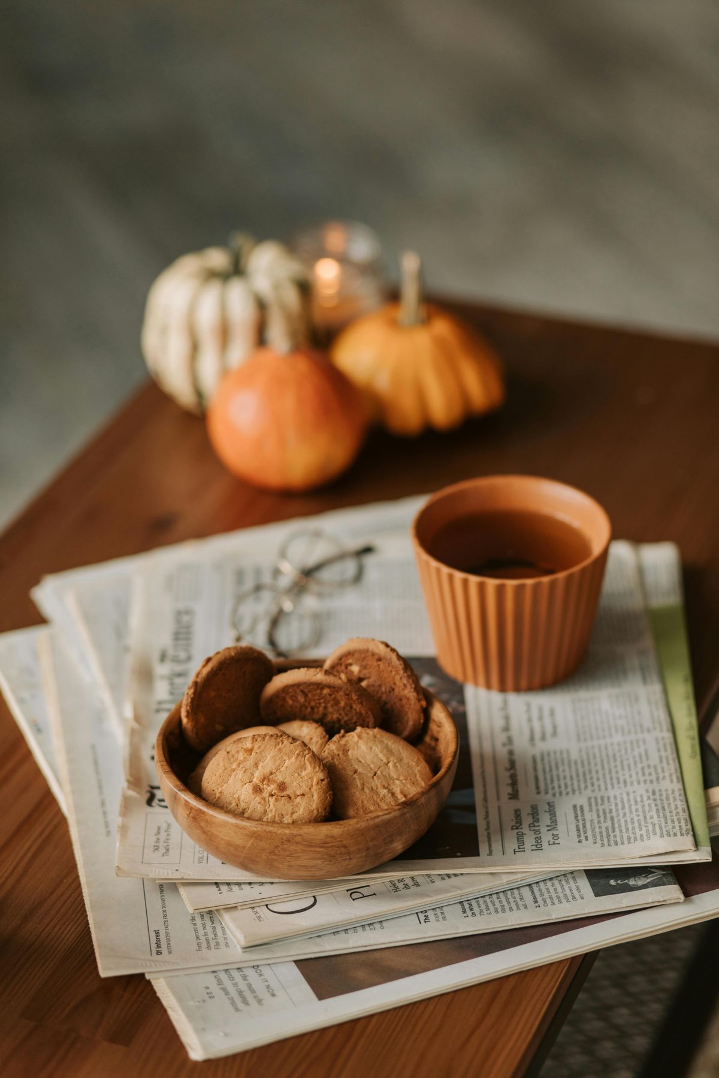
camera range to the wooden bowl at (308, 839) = 62.9 cm
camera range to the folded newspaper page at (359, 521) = 87.1 cm
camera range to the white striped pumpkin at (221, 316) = 92.1 cm
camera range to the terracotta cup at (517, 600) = 71.6 cm
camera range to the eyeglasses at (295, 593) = 81.7 cm
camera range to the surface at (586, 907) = 66.1 cm
